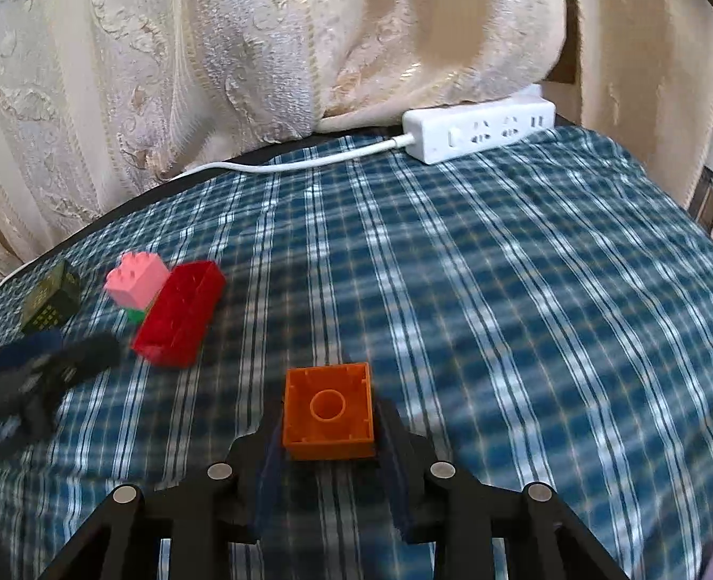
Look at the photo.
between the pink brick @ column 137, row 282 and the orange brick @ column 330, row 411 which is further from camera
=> the pink brick
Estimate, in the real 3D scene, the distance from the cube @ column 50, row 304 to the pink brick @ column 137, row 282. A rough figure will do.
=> 14 cm
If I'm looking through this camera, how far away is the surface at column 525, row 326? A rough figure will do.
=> 14 cm
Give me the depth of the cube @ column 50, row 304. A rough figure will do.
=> 19 cm
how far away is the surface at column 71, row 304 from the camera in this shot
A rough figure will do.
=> 21 cm
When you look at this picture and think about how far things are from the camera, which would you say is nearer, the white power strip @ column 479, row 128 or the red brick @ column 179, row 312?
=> the red brick
